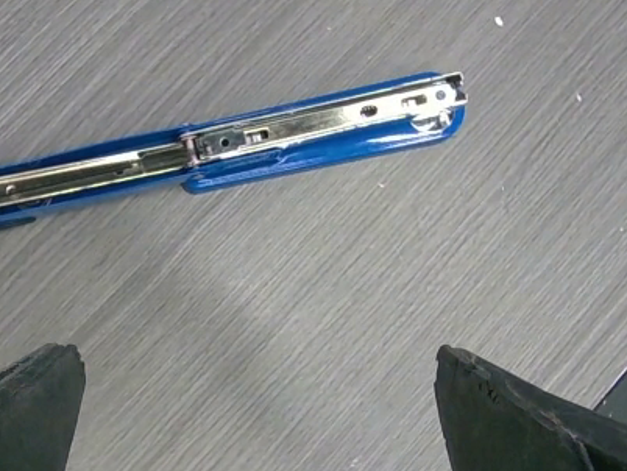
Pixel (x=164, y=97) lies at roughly 306 millimeters from the camera.
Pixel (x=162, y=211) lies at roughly 301 millimeters from the camera.
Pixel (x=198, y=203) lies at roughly 305 millimeters from the camera.
